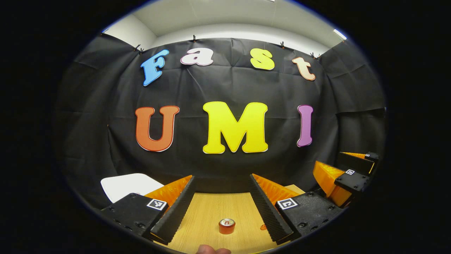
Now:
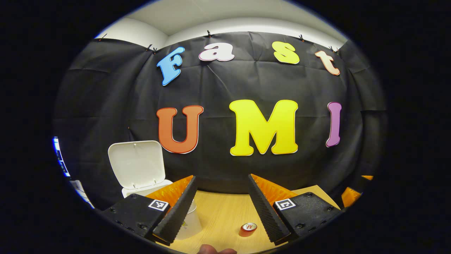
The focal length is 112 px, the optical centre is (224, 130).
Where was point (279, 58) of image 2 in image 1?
[254, 64]
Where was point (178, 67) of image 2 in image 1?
[160, 69]
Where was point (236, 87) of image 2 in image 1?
[211, 90]
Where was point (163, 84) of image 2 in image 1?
[144, 84]
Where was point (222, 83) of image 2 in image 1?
[198, 86]
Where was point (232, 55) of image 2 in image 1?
[211, 61]
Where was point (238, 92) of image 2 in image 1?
[212, 94]
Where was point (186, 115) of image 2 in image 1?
[163, 115]
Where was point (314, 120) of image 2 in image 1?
[284, 122]
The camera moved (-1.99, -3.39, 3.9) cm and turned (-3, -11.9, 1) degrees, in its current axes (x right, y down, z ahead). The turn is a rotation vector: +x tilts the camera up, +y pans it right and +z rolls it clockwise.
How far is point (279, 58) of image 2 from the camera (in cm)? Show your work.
In image 1: (254, 64)
Lens distortion: too large to triangulate
Depth by eye ≈ 48.1 cm
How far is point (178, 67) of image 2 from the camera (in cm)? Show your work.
In image 1: (160, 69)
Lens distortion: too large to triangulate
Depth by eye ≈ 60.8 cm
